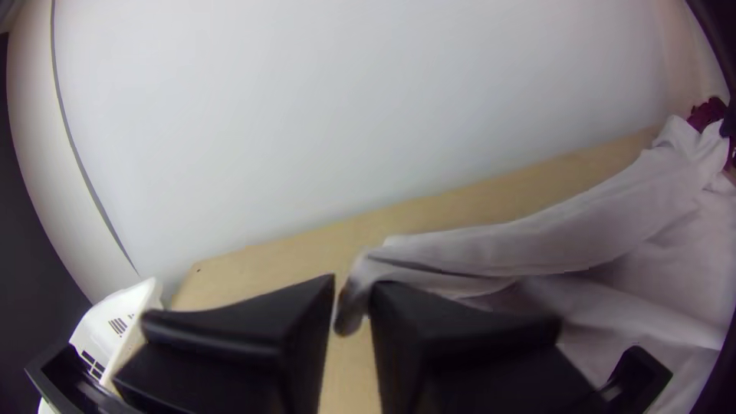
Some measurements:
Point (568, 128) has a depth from the camera of 374 millimetres.
Point (215, 56) lies at roughly 323 millimetres from the camera.
The distance of point (193, 81) from point (370, 68) is about 283 millimetres.
